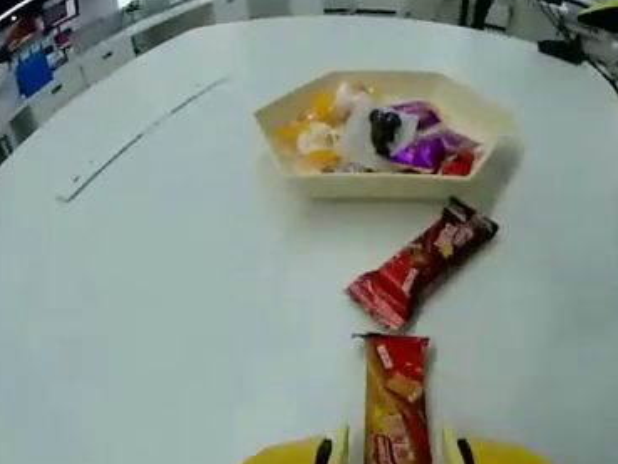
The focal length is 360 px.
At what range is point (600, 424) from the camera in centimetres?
10.8

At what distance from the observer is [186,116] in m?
0.42

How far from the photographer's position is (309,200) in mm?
256

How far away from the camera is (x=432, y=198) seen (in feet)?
0.74

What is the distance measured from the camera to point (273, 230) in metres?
0.24

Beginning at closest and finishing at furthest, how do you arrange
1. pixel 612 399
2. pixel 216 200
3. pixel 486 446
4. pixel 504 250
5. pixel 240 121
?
pixel 486 446 < pixel 612 399 < pixel 504 250 < pixel 216 200 < pixel 240 121

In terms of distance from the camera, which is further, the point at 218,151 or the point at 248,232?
the point at 218,151

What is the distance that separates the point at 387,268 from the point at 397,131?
13.8 cm

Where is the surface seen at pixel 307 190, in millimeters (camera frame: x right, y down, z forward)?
(-2, -28, 236)

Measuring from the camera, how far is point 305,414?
0.15 metres

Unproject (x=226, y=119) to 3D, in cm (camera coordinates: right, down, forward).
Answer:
(-9.8, -12.9, 38.7)

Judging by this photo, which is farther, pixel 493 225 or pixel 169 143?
pixel 169 143

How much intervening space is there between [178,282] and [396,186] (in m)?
0.15

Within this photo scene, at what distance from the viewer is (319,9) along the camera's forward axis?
3963mm

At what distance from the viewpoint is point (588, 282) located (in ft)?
0.55

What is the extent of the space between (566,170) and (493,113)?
3.27 inches

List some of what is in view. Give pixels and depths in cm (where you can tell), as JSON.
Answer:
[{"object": "orange snack packet", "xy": [397, 426], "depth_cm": 12.3}, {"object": "large white table", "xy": [81, 347]}, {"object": "red snack packet", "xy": [426, 265], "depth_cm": 18.0}]

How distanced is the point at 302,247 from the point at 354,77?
22.1 centimetres
